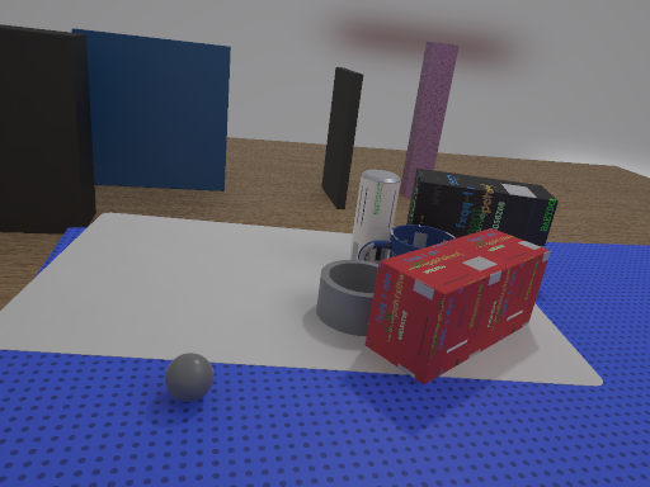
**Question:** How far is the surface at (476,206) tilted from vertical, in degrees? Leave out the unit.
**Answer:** 0

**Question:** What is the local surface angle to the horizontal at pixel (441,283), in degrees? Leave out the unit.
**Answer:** 1

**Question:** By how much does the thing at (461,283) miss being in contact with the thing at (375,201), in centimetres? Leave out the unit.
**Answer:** 11.6

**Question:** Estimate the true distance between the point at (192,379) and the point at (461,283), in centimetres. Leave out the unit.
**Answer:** 25.2

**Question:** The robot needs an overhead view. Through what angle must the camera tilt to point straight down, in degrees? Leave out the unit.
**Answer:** 68

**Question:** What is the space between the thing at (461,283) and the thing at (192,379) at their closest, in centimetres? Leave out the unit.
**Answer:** 16.9

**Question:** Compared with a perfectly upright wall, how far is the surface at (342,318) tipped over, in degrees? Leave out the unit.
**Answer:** 0

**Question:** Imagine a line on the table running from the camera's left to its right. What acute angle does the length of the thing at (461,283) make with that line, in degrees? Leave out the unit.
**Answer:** 42

